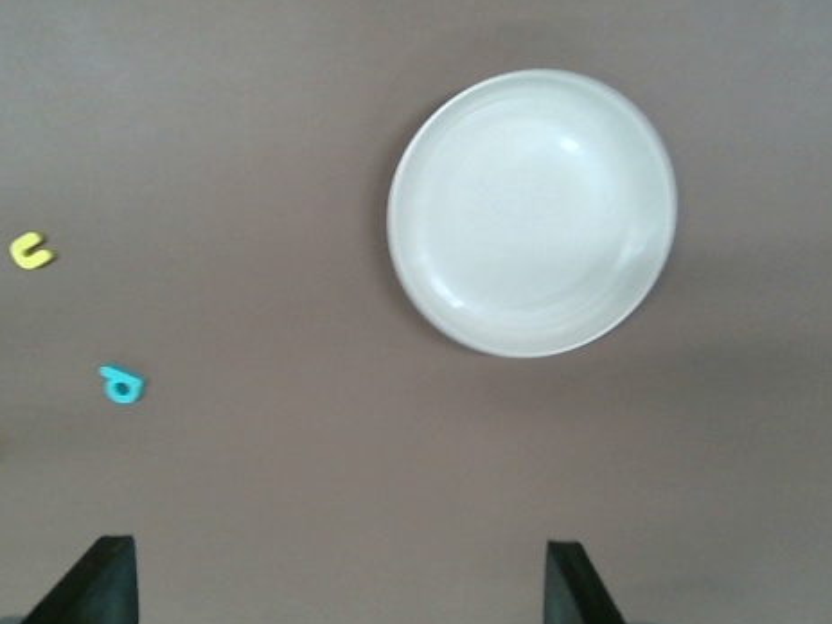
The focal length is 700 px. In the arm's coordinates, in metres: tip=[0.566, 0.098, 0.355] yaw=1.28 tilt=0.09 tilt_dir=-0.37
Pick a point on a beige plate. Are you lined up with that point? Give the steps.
Beige plate: pixel (532, 213)
Spot straight below the gripper: (376, 284)
Gap right in the picture: about 0.113 m
Gap up in the picture: about 0.053 m
Picture right, in the arm's axes = (cos(yaw), sin(yaw)) = (cos(1.28), sin(1.28)) = (0.287, 0.958)
Picture up, in the arm's axes = (-sin(yaw), cos(yaw)) = (-0.958, 0.287)
Move = gap right * picture right + gap up * picture up = 0.113 * (0.287, 0.958) + 0.053 * (-0.958, 0.287) = (-0.018, 0.123) m
Goal = tip + move = (0.566, 0.098) + (-0.018, 0.123) = (0.548, 0.221) m
Distance to move = sqrt((-0.018)^2 + 0.123^2) = 0.124 m
Lined up (within 0.02 m)? 0.124 >= 0.02, so no
